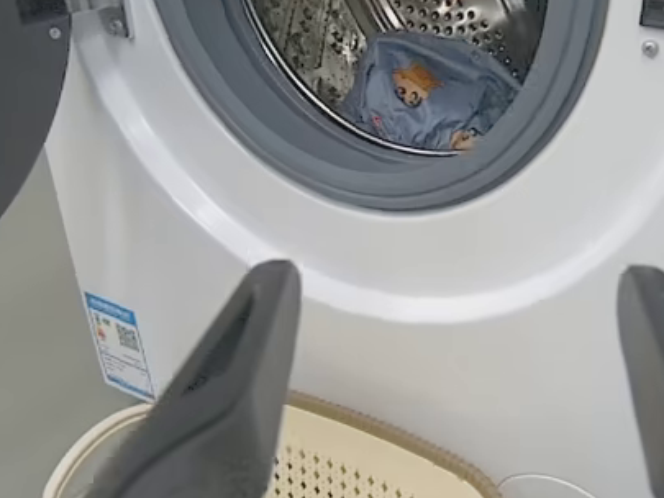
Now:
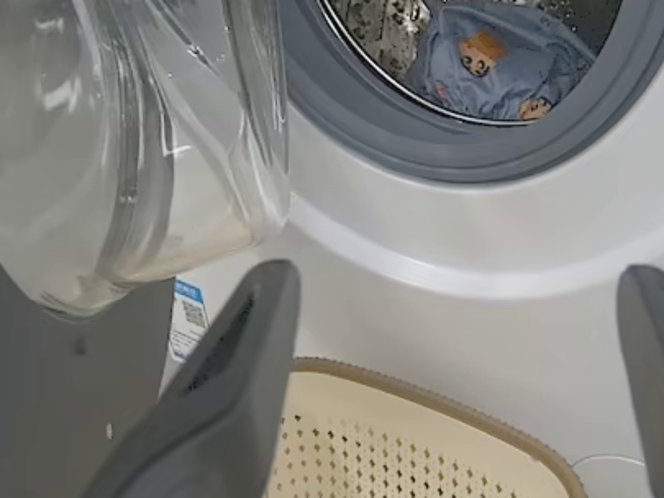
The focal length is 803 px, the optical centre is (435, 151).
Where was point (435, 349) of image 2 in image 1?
[364, 372]
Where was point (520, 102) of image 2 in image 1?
[451, 132]
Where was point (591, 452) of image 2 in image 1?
[514, 472]
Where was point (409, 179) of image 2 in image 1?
[340, 206]
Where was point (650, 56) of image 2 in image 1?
[565, 94]
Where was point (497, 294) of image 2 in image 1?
[423, 318]
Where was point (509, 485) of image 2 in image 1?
out of view
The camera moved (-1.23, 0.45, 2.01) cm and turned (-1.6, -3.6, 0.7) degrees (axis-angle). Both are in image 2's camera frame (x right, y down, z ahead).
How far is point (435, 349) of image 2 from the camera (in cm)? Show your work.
Match in image 1: (364, 372)
Lens distortion: small
Corrected for the turn = (364, 372) rotated by (1.6, 3.6, -0.7) degrees = (418, 348)
Disparity in x = 418 − 435 = -17 px
Pixels from centre = 418 − 435 = -17 px
Depth = (focal length × move right − pixels from centre × move ahead) ÷ disparity = (803 × (-1.23) − (-17) × 2.01) ÷ (-17) = (-987.69 − (-34.17)) ÷ (-17) = -953.52 ÷ (-17) = 56.1 cm
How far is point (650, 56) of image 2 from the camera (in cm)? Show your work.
Match in image 1: (565, 94)
Lens distortion: small
Corrected for the turn = (565, 94) rotated by (1.6, 3.6, -0.7) degrees = (617, 69)
Disparity in x = 617 − 650 = -33 px
Pixels from centre = 617 − 435 = 182 px
Depth = (focal length × move right − pixels from centre × move ahead) ÷ disparity = (803 × (-1.23) − 182 × 2.01) ÷ (-33) = (-987.69 − 365.82) ÷ (-33) = -1353.51 ÷ (-33) = 41.0 cm
